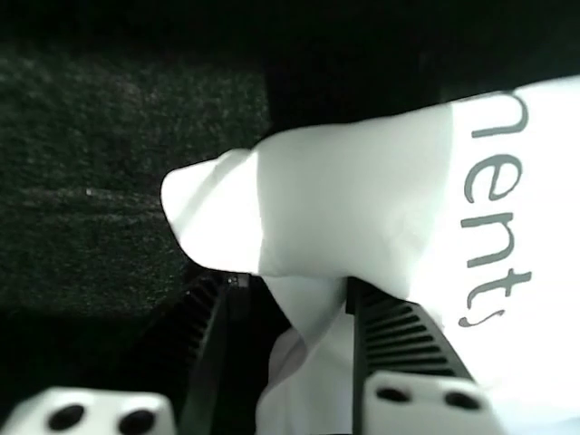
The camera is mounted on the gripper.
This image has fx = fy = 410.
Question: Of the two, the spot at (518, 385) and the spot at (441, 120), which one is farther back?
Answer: The spot at (518, 385).

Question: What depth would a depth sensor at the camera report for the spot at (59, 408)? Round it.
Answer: 0.07 metres.

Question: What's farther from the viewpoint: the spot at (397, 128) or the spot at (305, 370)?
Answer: The spot at (305, 370).

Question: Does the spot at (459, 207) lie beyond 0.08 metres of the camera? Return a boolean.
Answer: True

